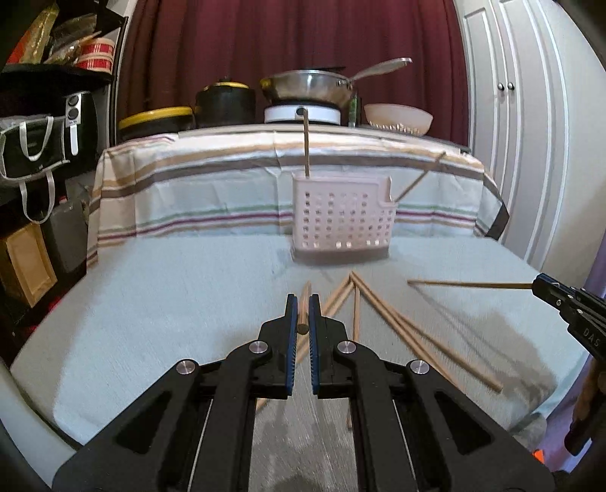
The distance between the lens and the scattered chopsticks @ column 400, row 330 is 24.9 cm.
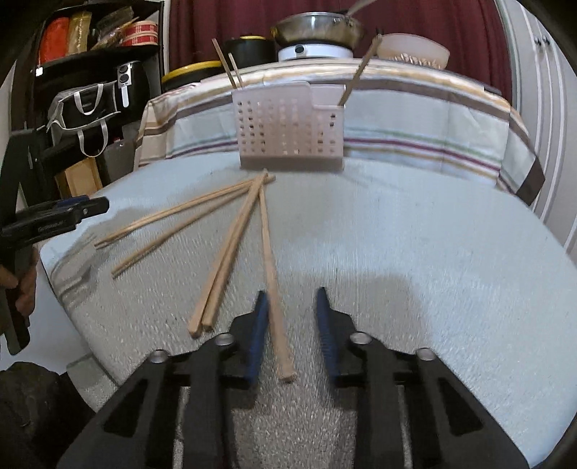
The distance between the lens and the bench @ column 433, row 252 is 16.0 cm.
